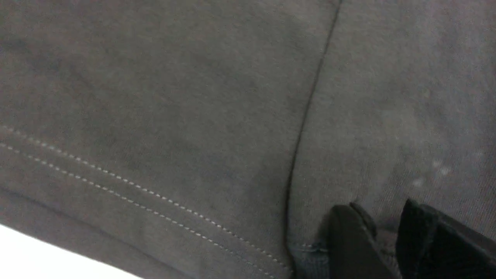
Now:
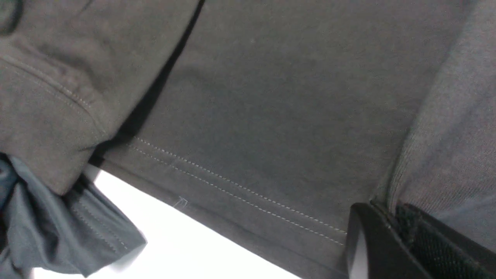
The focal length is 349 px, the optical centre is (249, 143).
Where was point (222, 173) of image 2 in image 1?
out of view
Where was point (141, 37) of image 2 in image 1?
out of view
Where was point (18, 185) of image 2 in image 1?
out of view
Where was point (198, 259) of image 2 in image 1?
out of view
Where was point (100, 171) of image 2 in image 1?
out of view
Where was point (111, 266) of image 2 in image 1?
out of view
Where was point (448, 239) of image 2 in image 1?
on the gripper
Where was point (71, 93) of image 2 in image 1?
out of view
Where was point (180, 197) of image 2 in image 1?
out of view
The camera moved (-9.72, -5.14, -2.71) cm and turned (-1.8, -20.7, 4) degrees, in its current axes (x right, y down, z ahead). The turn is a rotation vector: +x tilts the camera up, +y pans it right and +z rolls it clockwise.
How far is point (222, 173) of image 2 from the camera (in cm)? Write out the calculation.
In image 1: out of view, so can't triangulate
Estimated depth ≈ 19.7 cm
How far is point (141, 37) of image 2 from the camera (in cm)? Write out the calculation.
In image 1: out of view, so can't triangulate
Estimated depth ≈ 19.4 cm
